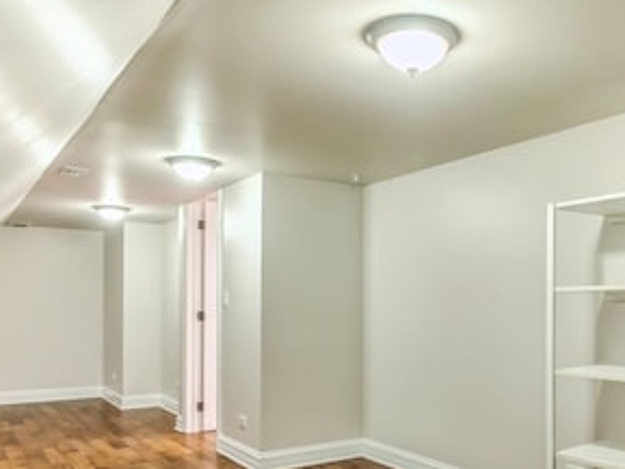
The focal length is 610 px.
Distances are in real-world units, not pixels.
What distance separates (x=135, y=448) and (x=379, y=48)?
4421 mm

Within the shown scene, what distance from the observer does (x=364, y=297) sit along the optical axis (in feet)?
16.3

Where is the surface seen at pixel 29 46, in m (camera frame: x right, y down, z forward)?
(-0.65, -0.43, 1.65)

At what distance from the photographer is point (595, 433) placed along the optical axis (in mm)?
2951

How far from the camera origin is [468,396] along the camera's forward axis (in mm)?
3835

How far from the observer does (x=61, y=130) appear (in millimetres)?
3204

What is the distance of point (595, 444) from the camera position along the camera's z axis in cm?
286

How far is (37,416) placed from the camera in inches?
279

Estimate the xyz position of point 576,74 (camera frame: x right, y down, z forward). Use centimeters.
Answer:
(112, -67, 251)

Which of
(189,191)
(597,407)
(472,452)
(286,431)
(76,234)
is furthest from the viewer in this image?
(76,234)

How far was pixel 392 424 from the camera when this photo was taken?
4521 millimetres

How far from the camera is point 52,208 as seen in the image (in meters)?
6.64

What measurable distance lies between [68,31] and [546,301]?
238 cm

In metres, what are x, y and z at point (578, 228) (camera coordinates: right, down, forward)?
(1.45, -0.04, 3.16)

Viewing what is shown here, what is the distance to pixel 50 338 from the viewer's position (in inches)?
323

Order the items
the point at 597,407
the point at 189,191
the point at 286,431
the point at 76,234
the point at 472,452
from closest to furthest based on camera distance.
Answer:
the point at 597,407 → the point at 472,452 → the point at 286,431 → the point at 189,191 → the point at 76,234

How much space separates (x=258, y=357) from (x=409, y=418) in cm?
121

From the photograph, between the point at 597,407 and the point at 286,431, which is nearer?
the point at 597,407

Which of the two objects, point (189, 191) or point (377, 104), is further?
point (189, 191)

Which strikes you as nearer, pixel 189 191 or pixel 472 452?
pixel 472 452

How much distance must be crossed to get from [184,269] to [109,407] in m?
2.42

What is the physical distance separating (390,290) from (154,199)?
2.59 metres

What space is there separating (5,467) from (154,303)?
292cm
